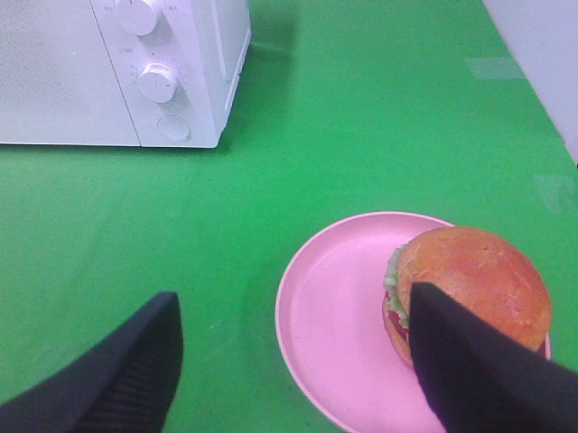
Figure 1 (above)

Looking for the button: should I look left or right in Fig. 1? left
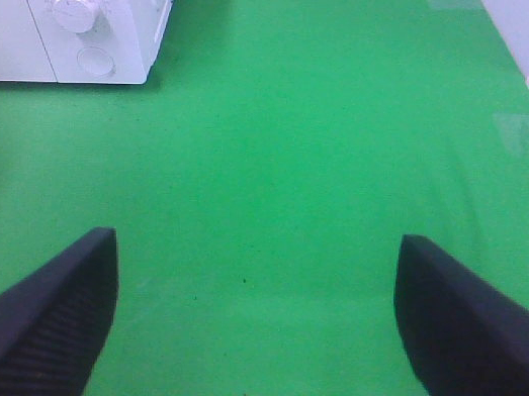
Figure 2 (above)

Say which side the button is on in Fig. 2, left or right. left
